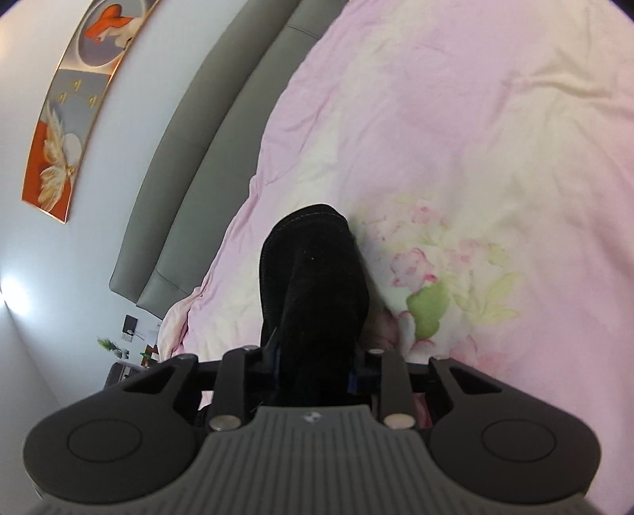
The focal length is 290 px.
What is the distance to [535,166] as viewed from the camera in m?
0.151

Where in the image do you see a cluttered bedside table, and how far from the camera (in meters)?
(126, 356), 1.806 meters

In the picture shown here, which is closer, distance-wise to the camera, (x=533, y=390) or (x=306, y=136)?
(x=533, y=390)

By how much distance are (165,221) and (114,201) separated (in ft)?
1.235

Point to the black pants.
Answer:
[313,277]

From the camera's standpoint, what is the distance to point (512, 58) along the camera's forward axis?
186 millimetres

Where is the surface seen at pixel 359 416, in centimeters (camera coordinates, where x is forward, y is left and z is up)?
(5.9, -1.0, -3.3)

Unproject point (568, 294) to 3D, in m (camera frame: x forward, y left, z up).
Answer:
(0.110, -0.131, -0.014)

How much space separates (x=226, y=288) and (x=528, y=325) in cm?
75.3

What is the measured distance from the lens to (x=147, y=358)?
1733 mm

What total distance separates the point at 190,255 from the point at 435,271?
1.244 metres

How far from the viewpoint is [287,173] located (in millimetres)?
718

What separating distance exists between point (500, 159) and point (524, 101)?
6.5 centimetres

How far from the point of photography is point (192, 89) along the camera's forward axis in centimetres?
100.2

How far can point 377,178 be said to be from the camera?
0.319 meters

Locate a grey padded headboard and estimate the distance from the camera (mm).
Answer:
[206, 150], 1107 mm

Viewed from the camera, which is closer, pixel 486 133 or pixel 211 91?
pixel 486 133

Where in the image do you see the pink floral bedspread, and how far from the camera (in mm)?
[455, 158], 223 mm

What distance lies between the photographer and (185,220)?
121.6 cm

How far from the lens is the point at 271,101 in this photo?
3.232ft
